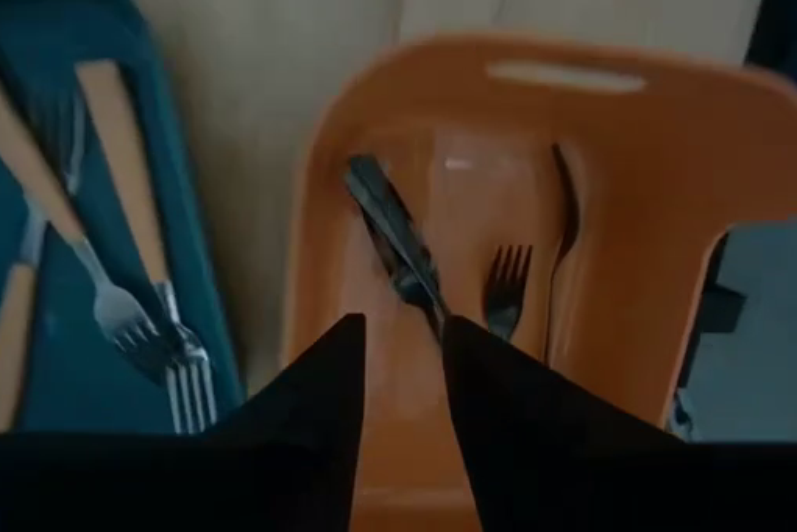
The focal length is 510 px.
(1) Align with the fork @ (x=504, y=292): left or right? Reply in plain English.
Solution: Compared with the jaws, the fork @ (x=504, y=292) is off to the right.
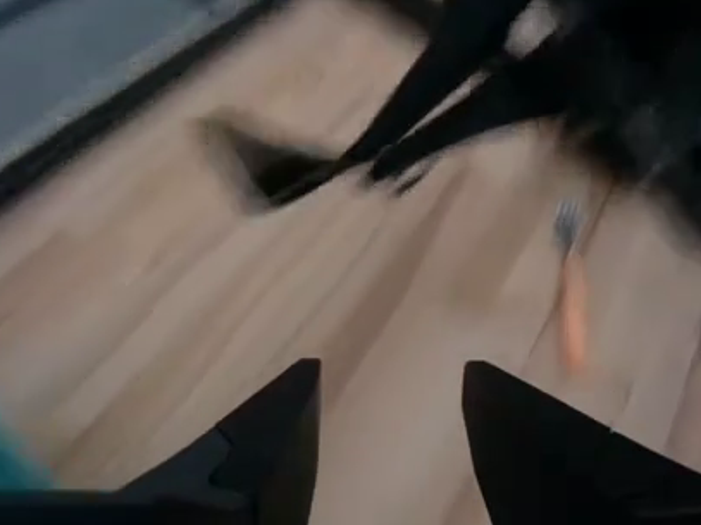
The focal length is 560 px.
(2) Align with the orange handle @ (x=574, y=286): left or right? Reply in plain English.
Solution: Compared with the jaws, the orange handle @ (x=574, y=286) is off to the right.
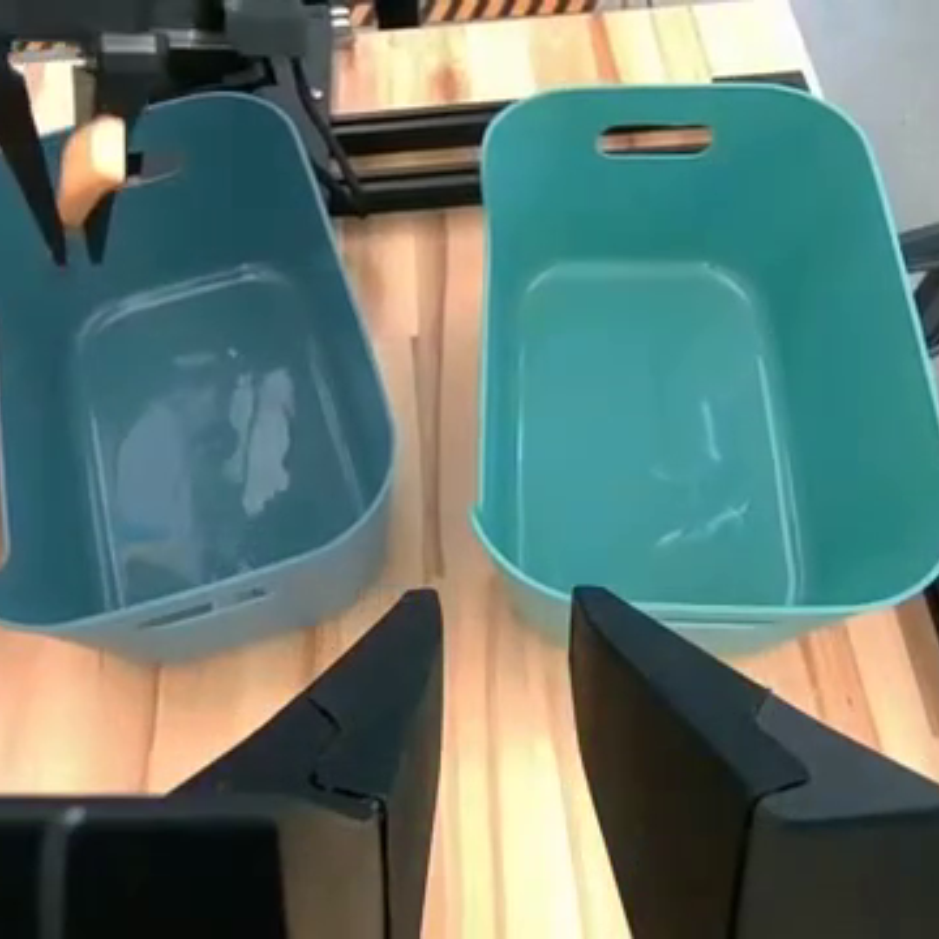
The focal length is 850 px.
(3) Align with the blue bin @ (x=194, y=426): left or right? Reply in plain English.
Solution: Compared with the jaws, the blue bin @ (x=194, y=426) is off to the left.
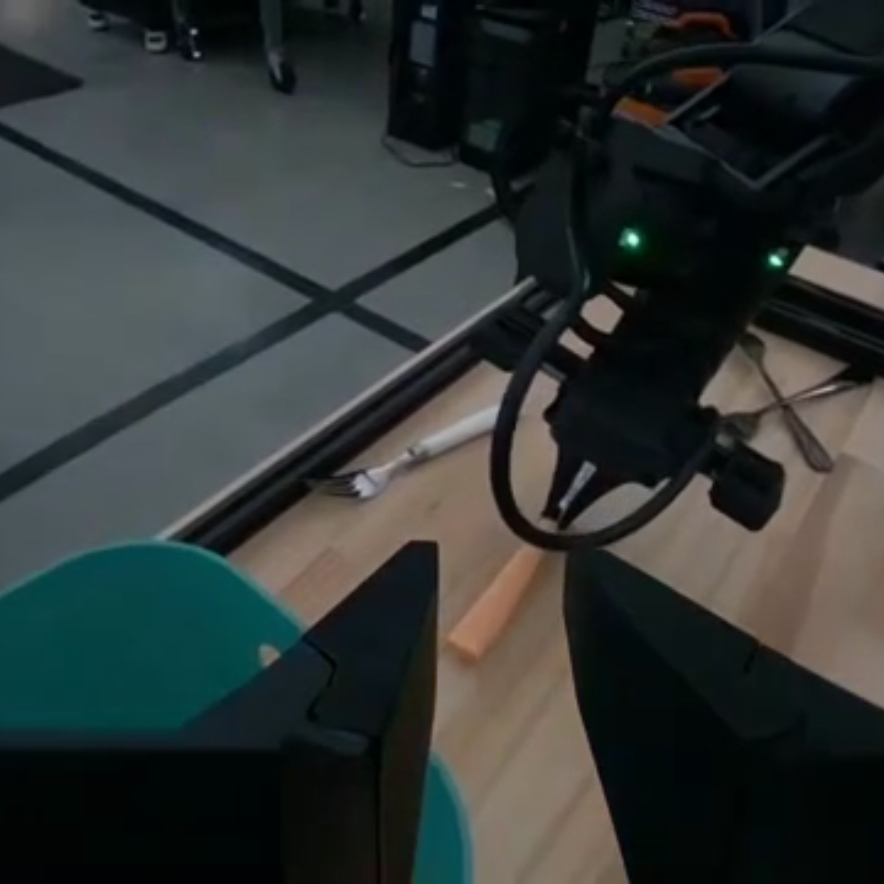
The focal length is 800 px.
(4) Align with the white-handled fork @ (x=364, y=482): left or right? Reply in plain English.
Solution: Compared with the jaws, the white-handled fork @ (x=364, y=482) is off to the left.
